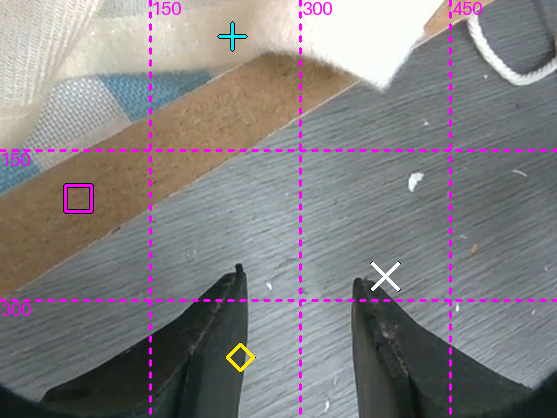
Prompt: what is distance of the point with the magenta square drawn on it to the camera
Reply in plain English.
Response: I'd say 0.082 metres.

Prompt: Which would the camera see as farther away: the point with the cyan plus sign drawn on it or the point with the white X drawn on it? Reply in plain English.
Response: That would be the point with the white X drawn on it.

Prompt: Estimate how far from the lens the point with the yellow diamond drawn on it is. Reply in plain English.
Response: Its depth is about 0.133 metres.

